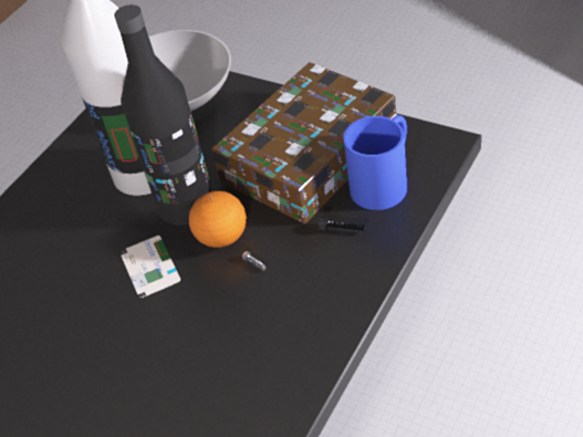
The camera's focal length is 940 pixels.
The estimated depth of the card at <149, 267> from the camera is 1.167 m.
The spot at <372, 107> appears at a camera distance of 1.225 m.
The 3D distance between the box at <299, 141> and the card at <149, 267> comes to 0.247 m.
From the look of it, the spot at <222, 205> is 1.136 m from the camera.
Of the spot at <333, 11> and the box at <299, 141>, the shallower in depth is the box at <299, 141>.
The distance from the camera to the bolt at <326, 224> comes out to 1.162 m.
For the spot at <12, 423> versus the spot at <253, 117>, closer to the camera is the spot at <12, 423>.
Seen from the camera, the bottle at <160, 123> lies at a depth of 1.085 m.
